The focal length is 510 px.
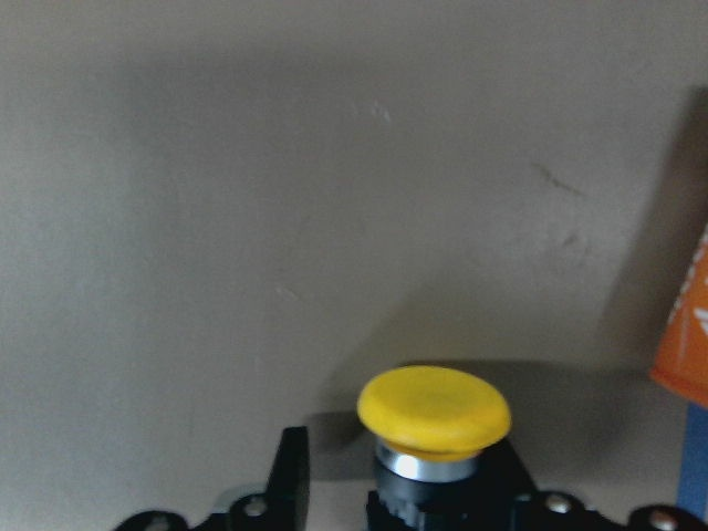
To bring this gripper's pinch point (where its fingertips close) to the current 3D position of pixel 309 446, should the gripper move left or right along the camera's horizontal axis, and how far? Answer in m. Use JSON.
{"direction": "left", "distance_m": 0.027}

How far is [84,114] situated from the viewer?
0.14 meters

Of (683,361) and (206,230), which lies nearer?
(683,361)

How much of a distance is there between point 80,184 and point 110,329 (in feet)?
0.14

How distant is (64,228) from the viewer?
14.8cm

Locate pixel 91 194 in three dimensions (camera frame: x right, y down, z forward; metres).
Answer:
(-0.077, -0.020, 0.147)

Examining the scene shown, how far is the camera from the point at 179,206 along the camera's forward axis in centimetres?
14.8

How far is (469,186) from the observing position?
0.15 m

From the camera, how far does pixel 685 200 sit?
0.15m

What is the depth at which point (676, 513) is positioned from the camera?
103 mm

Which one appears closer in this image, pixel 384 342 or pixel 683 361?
pixel 683 361

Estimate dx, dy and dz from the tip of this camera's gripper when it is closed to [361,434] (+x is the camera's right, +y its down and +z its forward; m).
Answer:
(-0.011, -0.006, -0.003)

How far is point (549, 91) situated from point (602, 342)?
0.248ft

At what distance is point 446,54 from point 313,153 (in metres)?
0.05

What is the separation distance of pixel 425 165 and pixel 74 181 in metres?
0.10

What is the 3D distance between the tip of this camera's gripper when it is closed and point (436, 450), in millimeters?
40

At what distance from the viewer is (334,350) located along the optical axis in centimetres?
15.4

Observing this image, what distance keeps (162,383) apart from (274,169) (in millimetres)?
73

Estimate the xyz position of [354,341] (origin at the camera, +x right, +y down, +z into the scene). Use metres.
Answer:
(-0.001, 0.023, 0.153)

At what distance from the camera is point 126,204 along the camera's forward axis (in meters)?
0.15

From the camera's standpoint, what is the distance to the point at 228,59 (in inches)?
5.61

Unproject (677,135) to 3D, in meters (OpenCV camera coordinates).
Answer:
(0.092, -0.037, 0.147)

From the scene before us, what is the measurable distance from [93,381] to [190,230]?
55 millimetres

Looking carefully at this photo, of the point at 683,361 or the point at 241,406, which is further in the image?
the point at 241,406
